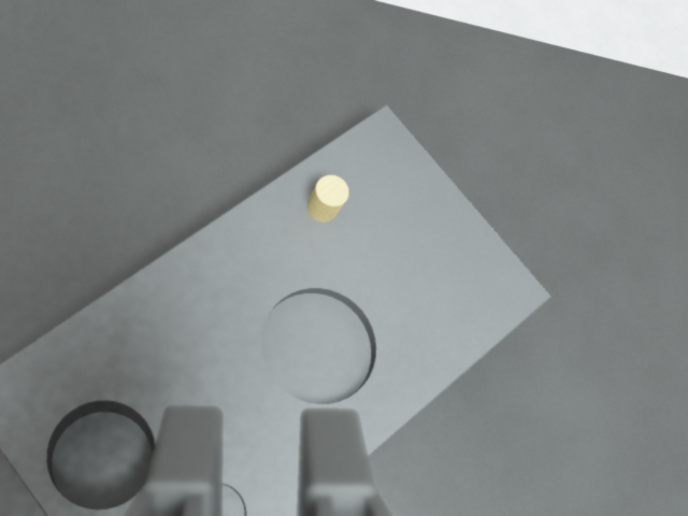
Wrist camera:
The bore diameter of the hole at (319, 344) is 3.6 centimeters.
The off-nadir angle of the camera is 25°.
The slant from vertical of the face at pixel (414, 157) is 90°.
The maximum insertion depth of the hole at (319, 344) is 0.6 centimeters.
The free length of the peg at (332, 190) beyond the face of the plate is 1.3 centimeters.
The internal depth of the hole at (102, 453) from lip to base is 2.2 centimeters.
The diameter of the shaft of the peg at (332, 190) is 1.0 centimeters.
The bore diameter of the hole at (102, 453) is 3.0 centimeters.
